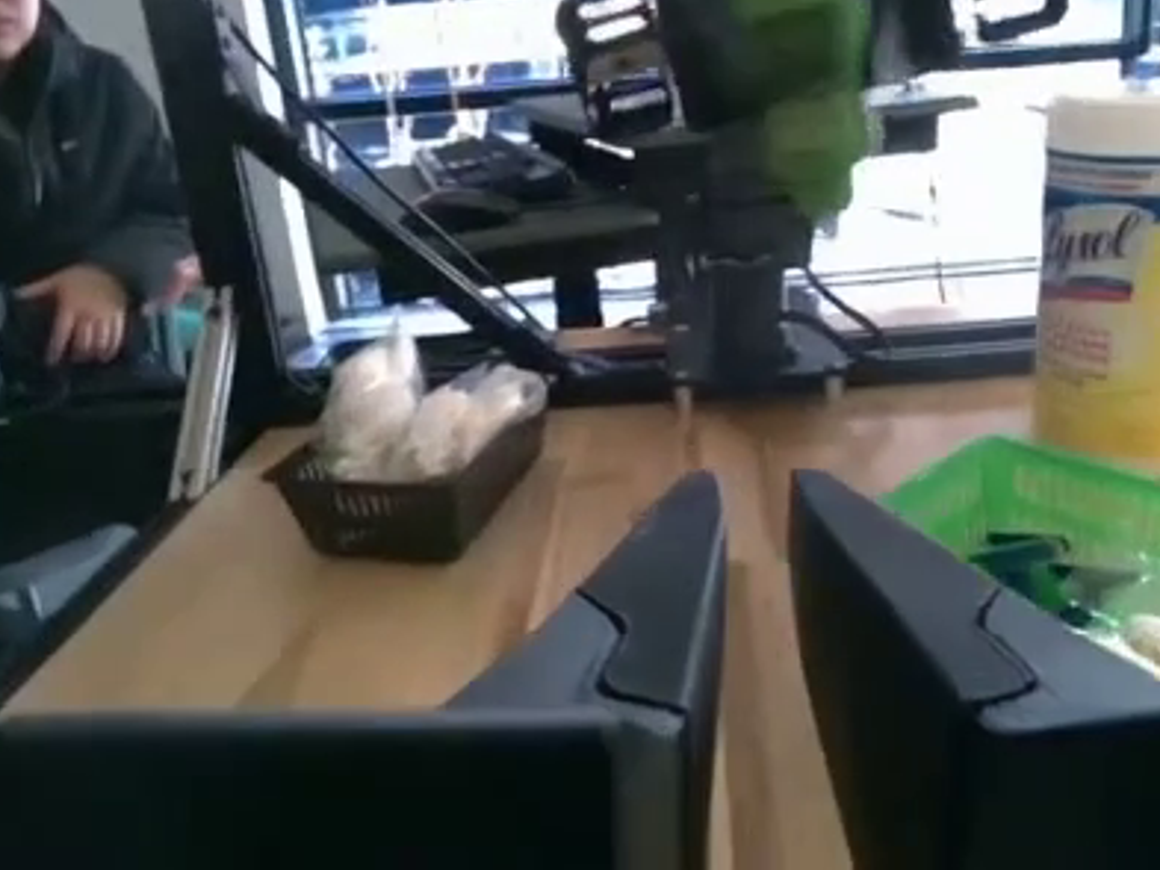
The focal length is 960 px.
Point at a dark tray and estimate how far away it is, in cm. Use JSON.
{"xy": [394, 520], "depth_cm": 50.2}
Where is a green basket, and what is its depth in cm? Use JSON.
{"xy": [1007, 485], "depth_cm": 47.0}
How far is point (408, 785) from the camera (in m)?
0.034
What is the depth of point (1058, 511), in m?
0.450
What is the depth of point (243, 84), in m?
0.640
